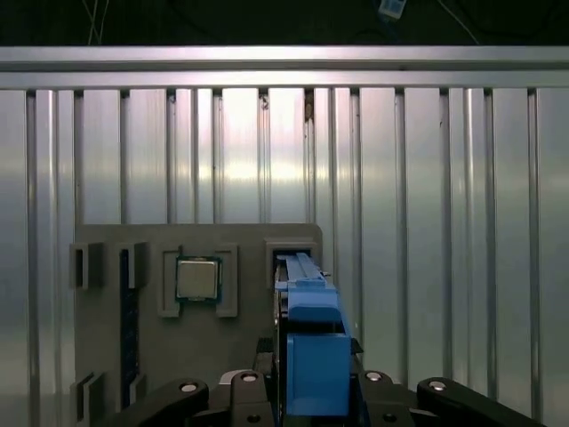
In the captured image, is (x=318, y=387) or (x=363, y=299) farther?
(x=363, y=299)

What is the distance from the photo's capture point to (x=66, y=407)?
300 mm

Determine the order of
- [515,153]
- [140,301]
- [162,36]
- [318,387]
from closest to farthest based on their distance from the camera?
1. [318,387]
2. [140,301]
3. [515,153]
4. [162,36]

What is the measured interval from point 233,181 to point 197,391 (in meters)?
0.218

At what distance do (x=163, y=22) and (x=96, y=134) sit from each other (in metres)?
1.026

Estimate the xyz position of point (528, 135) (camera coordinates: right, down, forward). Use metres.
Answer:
(0.221, -0.074, 0.314)

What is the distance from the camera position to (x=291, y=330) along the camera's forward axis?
0.123m

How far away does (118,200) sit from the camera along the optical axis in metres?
0.303

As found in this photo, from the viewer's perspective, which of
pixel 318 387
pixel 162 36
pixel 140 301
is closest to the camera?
pixel 318 387

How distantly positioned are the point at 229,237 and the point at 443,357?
21.5 cm

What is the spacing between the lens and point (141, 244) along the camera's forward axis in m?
0.286

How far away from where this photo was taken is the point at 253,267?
29.5 centimetres

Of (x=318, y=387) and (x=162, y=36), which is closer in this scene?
(x=318, y=387)

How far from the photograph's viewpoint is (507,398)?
12.24 inches

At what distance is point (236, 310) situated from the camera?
289 millimetres

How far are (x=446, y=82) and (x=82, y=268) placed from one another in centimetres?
34.5

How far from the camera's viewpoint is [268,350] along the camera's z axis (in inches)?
5.75

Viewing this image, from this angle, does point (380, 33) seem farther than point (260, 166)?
Yes

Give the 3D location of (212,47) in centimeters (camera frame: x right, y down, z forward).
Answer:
(-6.1, -14.7, 30.3)

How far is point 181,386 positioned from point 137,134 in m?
0.250

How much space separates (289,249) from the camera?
0.269m

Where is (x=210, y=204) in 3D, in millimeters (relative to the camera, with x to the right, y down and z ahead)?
(-62, -12, 305)

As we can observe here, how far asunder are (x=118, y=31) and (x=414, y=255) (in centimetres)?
122.6
